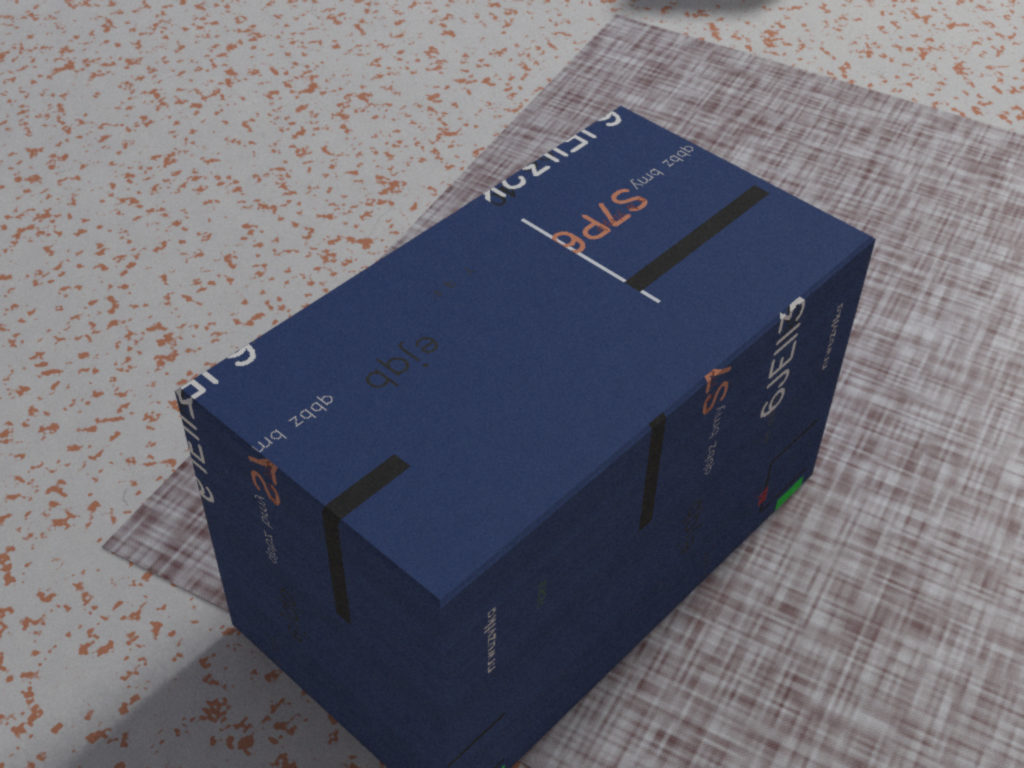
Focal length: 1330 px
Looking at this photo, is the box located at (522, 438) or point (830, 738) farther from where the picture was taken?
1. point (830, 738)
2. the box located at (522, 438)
1.
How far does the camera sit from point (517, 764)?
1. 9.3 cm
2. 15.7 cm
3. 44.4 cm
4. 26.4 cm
4.
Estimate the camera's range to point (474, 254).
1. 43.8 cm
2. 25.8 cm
2.
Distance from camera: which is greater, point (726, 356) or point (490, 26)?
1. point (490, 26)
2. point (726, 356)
1.
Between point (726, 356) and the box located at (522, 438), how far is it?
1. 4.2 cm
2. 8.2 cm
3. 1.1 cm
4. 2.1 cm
1.
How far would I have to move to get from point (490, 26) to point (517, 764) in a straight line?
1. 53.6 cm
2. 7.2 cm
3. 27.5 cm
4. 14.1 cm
3.
